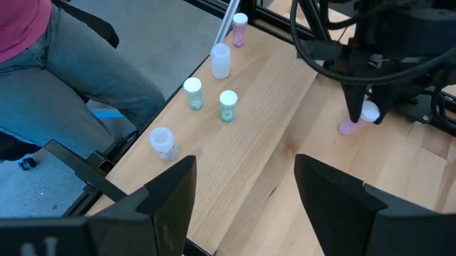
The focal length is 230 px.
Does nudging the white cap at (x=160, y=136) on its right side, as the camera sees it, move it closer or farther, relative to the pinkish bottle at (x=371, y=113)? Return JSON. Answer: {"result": "farther"}
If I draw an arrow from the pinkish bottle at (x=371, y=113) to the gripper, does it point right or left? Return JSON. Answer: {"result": "left"}
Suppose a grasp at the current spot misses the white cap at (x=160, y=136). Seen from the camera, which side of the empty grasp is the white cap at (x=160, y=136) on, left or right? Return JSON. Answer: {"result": "left"}
